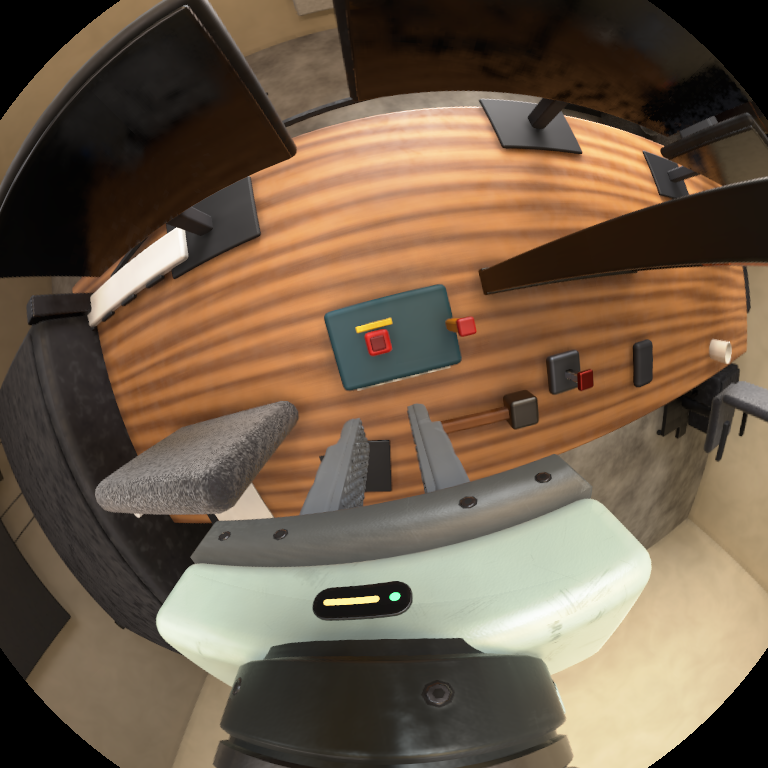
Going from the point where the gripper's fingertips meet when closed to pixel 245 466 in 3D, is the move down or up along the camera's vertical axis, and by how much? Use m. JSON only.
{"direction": "down", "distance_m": 0.095}

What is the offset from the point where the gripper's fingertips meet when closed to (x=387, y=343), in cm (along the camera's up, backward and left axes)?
(10.2, -31.6, -0.4)

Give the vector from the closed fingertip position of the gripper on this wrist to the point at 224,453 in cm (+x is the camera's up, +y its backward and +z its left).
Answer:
(-7.7, -18.7, 24.5)

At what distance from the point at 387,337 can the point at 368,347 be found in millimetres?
39

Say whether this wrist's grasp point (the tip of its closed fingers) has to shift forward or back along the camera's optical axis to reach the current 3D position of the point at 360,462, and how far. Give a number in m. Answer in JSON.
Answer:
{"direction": "back", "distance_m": 0.036}

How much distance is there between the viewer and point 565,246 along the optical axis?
0.821 feet

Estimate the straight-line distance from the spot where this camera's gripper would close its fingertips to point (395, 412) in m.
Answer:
0.462

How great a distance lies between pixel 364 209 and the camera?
0.535 metres

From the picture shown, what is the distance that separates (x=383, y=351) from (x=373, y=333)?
3.7cm

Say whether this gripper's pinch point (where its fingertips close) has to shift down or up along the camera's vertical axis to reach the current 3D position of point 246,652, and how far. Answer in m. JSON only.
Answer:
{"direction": "down", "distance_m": 0.021}

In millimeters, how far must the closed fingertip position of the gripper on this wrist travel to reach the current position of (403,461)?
519

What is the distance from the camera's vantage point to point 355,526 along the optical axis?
0.064 m

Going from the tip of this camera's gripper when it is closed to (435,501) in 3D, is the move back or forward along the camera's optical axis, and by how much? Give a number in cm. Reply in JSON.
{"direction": "back", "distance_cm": 11.7}

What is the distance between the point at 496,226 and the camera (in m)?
0.539

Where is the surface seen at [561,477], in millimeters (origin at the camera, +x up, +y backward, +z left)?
(-24, -58, -45)

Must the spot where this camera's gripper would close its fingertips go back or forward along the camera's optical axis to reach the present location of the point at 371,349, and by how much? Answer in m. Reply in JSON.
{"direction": "forward", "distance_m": 0.318}

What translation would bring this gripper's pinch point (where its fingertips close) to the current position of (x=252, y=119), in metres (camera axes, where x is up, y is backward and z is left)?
(0.390, -0.047, 0.182)

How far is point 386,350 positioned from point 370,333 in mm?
42

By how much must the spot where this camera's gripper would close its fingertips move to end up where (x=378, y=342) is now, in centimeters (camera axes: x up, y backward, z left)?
(10.2, -30.7, 1.2)

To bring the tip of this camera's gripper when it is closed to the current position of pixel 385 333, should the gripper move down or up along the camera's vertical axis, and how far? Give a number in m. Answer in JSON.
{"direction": "up", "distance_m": 0.119}
